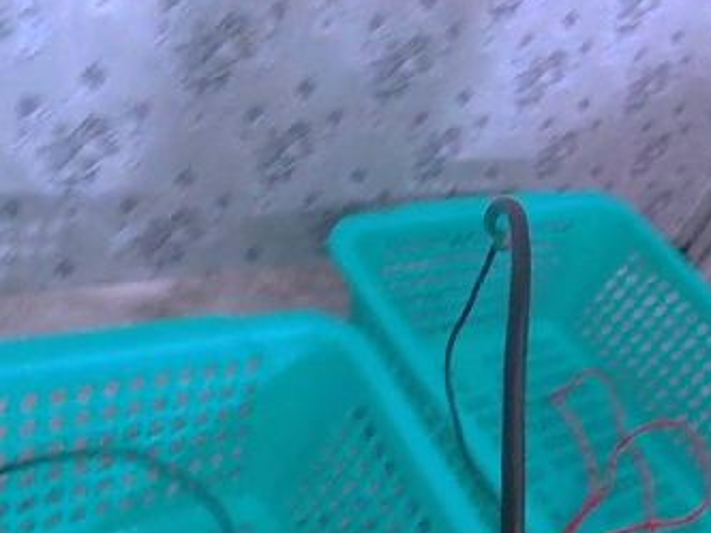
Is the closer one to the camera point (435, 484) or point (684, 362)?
point (435, 484)

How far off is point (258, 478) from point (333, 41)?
23.9 centimetres

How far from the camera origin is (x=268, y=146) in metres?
0.513

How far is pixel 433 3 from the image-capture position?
0.489 metres

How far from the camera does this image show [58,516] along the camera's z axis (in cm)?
39.1

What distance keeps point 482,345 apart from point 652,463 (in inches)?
5.64

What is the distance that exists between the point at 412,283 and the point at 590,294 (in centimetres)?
16.5

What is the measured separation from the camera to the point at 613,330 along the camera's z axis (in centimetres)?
59.7

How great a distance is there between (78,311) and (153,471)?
0.143 metres

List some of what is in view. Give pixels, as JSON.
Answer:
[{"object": "black wire", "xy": [508, 412]}]

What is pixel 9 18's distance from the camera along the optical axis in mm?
398

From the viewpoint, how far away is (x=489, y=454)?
14.96 inches

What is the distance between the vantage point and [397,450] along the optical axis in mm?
373

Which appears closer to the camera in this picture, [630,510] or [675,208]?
[630,510]

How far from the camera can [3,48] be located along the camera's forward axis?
1.334 ft

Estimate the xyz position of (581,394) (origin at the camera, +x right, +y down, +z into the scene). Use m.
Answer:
(0.161, 0.092, 0.584)

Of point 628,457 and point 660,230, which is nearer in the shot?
point 628,457

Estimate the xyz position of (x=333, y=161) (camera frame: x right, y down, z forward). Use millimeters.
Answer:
(-13, -66, 544)
